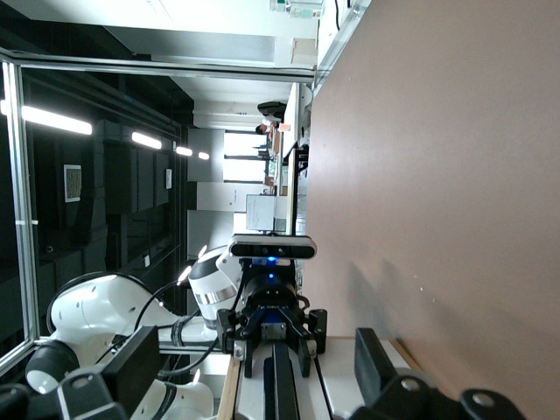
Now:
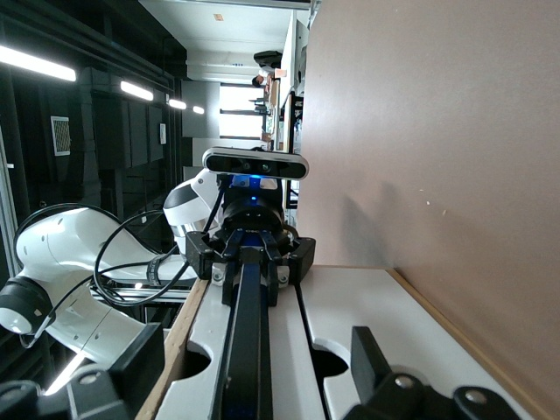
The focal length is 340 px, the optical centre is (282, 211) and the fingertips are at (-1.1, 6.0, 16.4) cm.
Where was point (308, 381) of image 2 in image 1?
out of view
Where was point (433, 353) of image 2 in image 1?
out of view
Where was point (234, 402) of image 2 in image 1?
out of view
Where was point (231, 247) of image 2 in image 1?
[252, 323]
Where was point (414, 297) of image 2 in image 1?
[413, 368]
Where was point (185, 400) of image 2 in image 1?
out of view
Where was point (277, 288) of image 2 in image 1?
[309, 361]
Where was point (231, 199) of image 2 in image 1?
[251, 276]
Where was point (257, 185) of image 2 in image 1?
[273, 262]
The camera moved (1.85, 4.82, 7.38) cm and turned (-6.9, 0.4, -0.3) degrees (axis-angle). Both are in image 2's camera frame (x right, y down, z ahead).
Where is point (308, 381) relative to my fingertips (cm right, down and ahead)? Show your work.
Match in image 1: out of view, so can't triangulate
Depth ≈ 18.9 cm
Right of the camera ≈ 1.5 cm
Down from the camera ≈ 9.6 cm
Offset = (right, down, depth) - fingertips = (1.5, 9.6, 18.9) - (-1.1, 6.0, 16.4) = (2.6, 3.6, 2.5) cm
Between the fingers? no
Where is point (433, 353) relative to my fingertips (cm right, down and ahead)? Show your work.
Match in image 1: out of view, so can't triangulate
Depth ≈ 22.4 cm
Right of the camera ≈ 10.1 cm
Down from the camera ≈ 9.4 cm
Offset = (right, down, depth) - fingertips = (10.1, 9.4, 22.4) - (-1.1, 6.0, 16.4) = (11.2, 3.4, 6.0) cm
Between the fingers? no
